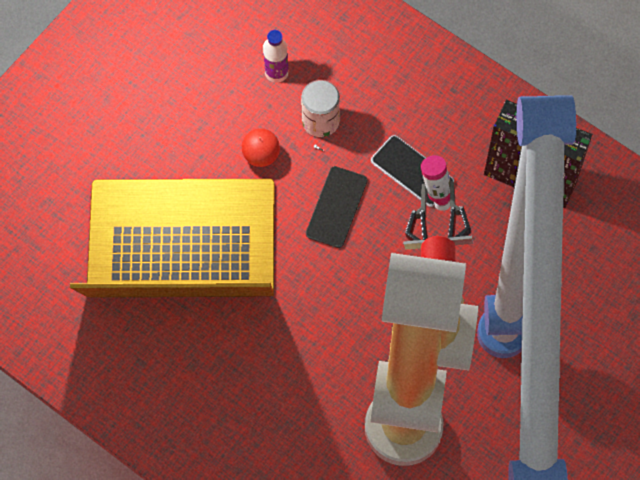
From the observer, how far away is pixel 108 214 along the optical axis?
3381 millimetres

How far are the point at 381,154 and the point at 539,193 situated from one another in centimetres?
86.0

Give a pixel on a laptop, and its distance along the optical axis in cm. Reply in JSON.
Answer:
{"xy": [180, 238], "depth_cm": 336.1}

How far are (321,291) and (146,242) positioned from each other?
0.35 m

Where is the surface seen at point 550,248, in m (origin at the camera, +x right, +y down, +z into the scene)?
(0.343, 0.013, 2.599)

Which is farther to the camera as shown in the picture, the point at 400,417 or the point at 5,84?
the point at 5,84

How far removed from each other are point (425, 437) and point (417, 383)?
11.60 inches

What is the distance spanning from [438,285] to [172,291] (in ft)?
2.21

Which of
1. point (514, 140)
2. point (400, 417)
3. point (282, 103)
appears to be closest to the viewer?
point (400, 417)

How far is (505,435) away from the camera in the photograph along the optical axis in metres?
3.23

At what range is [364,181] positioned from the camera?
3411 mm

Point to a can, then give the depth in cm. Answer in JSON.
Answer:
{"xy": [320, 108], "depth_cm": 335.8}

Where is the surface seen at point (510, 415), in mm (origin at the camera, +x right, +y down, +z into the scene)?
(354, 326, 3239)

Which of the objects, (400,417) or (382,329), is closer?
(400,417)

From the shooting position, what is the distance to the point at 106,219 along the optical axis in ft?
11.08

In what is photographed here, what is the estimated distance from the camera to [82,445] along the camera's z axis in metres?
3.98

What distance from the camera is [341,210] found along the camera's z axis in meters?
3.39

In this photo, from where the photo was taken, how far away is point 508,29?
172.81 inches

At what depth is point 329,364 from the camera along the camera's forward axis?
129.03 inches
